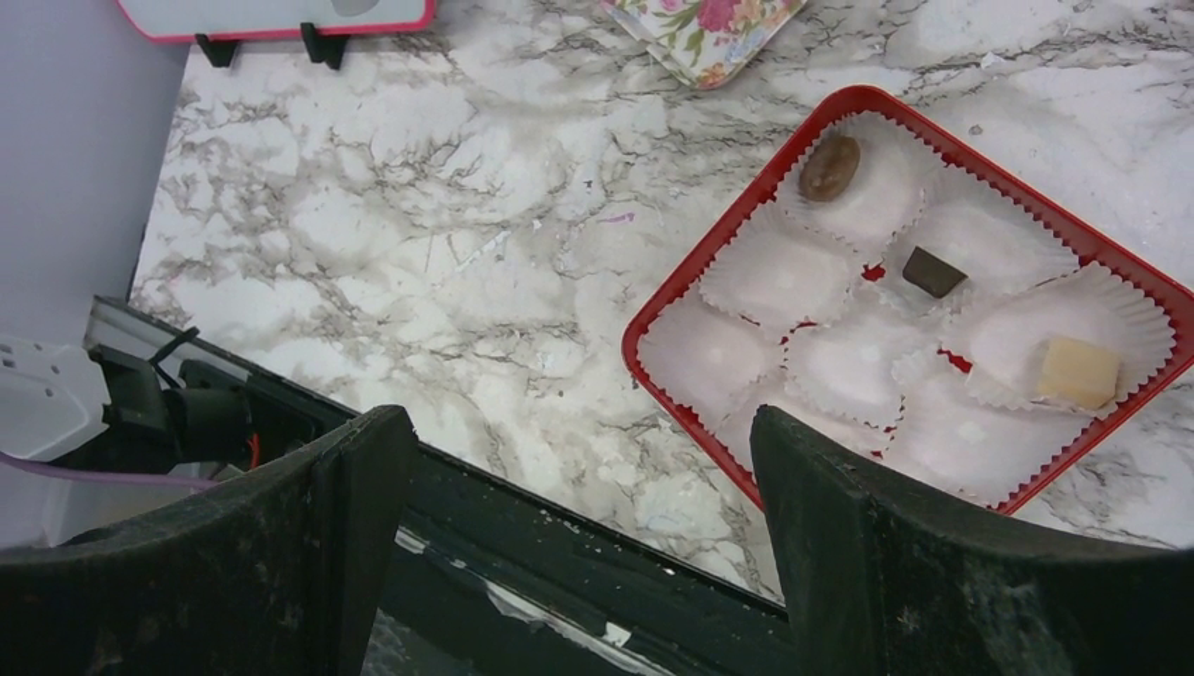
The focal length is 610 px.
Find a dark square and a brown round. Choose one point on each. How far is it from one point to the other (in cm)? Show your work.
Dark square: pixel (932, 272), depth ≈ 29.4 cm
Brown round: pixel (830, 168), depth ≈ 32.3 cm
Gap in the image plane ≈ 7.0 cm
Depth gap = 32.3 - 29.4 = 2.9 cm
Straight-line distance = √(gap in the image plane² + depth gap²) = √(7.0² + 2.9²) = 7.6 cm
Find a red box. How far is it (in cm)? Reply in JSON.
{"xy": [706, 262], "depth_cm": 34.0}
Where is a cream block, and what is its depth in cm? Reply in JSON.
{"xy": [1076, 372], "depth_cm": 26.9}
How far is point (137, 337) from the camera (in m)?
0.629
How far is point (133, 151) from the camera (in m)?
0.659
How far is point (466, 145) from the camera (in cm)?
46.0
